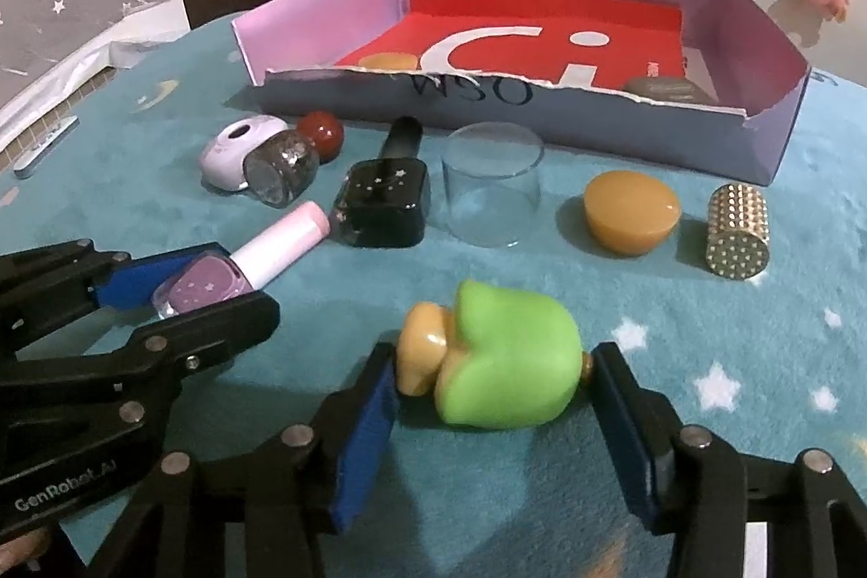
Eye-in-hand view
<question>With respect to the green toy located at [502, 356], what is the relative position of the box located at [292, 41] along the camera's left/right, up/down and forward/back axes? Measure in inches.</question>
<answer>left: 5.6 inches, then up: 6.6 inches, then forward: 6.4 inches</answer>
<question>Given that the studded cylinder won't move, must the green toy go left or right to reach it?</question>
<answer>right</answer>
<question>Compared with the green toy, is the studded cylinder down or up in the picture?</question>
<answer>up</answer>
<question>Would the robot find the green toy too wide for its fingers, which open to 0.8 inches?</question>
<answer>yes</answer>
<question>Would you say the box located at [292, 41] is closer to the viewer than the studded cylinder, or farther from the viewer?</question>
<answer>farther</answer>
